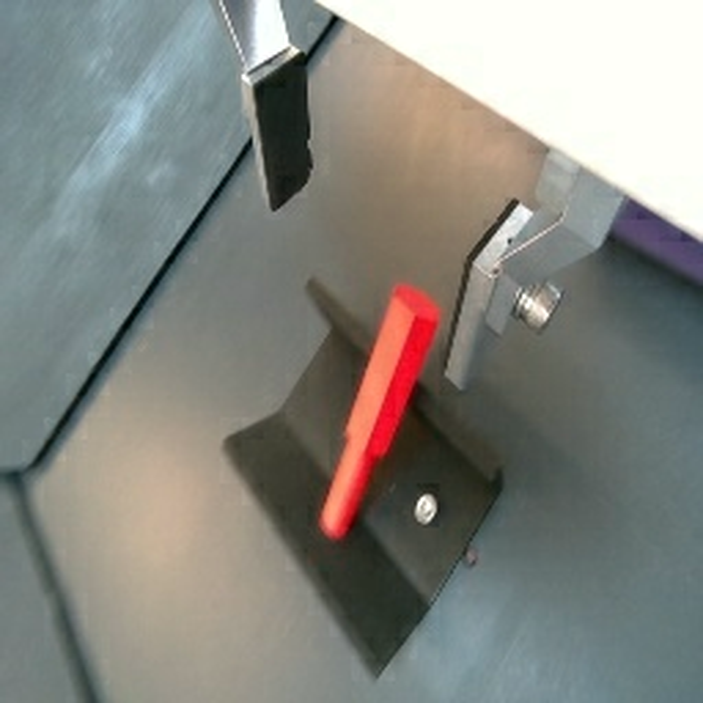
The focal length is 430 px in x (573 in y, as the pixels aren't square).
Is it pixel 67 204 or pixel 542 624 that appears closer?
pixel 542 624

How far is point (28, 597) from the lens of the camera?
0.932 feet

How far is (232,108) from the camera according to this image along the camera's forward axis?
333 millimetres

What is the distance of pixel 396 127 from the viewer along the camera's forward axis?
0.299 meters

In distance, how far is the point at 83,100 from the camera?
1.011 ft

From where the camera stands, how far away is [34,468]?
33.3 centimetres

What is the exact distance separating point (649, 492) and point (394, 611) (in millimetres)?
124

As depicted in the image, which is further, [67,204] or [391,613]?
[67,204]

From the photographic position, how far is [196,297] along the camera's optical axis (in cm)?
32.1

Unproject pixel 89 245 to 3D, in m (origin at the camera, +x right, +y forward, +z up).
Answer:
(-0.191, 0.319, 0.059)

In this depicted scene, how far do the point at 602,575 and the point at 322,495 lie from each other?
5.32 inches

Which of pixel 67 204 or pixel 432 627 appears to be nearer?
pixel 432 627

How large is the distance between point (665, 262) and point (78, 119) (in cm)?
37.9

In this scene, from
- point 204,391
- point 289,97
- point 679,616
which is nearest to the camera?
point 289,97

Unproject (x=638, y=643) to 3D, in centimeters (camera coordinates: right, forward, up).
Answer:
(12.6, 18.1, -9.4)

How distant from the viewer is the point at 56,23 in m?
0.299

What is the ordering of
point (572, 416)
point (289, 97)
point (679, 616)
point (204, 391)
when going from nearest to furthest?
point (289, 97), point (679, 616), point (572, 416), point (204, 391)

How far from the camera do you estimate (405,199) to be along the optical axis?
0.282 metres

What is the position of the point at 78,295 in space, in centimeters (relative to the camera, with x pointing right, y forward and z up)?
(-20.0, 32.0, 3.2)

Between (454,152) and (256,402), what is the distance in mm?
177

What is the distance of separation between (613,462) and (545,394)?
0.038 m

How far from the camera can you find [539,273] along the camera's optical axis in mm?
90
